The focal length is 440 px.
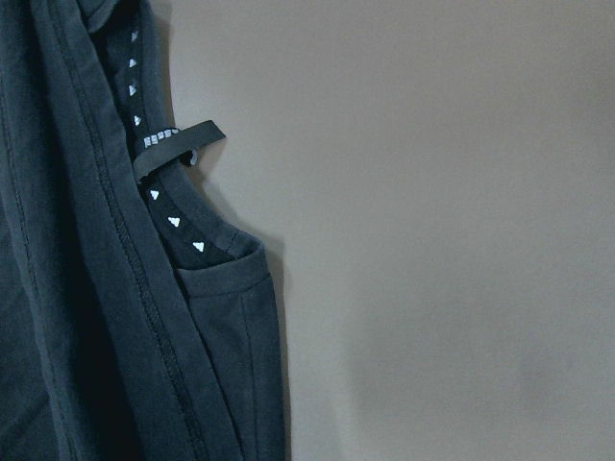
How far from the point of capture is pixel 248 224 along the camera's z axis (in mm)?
249

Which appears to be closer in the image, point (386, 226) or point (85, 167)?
point (386, 226)

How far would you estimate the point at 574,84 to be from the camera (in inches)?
9.44

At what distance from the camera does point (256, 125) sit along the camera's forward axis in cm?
26.5

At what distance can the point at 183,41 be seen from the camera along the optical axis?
291 mm

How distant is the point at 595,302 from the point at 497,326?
46mm

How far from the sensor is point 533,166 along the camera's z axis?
23.2 centimetres

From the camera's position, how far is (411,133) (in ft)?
0.814

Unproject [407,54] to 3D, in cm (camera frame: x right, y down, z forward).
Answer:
(5.9, -10.3, 26.2)

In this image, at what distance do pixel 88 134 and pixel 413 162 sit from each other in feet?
0.618

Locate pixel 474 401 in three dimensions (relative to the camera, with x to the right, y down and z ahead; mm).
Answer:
(77, 81, 207)

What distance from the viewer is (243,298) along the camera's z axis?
230 mm

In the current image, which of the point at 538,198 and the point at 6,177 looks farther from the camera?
the point at 6,177

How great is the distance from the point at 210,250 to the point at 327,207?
67mm

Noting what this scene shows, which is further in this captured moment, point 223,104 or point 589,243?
point 223,104

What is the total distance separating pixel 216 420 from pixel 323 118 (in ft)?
0.560

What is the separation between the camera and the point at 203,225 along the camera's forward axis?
0.782 ft

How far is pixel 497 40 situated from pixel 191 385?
0.824ft

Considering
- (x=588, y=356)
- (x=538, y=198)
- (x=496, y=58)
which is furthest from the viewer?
(x=496, y=58)

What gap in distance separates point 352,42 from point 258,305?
16.7 cm

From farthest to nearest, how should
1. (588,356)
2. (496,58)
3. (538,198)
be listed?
(496,58) > (538,198) > (588,356)

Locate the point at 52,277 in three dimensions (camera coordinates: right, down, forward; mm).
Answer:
(-136, 25, 235)

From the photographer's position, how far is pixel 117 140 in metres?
0.259
